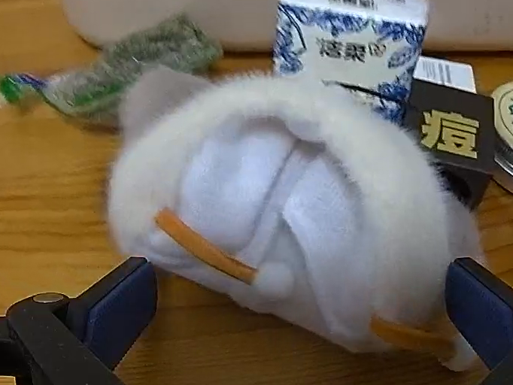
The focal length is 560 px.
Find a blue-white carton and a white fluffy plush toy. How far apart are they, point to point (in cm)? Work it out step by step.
Blue-white carton: at (349, 37), depth: about 17.7 cm
White fluffy plush toy: at (282, 196), depth: about 14.5 cm
Difference across the image: about 5.1 cm
Depth difference = 17.7 - 14.5 = 3.2 cm
Distance = sqrt(difference across the image^2 + depth difference^2) = sqrt(5.1^2 + 3.2^2) = 6.0 cm
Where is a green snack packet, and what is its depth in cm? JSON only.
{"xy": [109, 76], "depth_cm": 18.9}
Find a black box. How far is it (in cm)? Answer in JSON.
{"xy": [444, 129], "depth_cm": 18.7}
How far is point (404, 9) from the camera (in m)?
0.176
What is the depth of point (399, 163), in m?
0.142
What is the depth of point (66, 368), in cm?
7.3
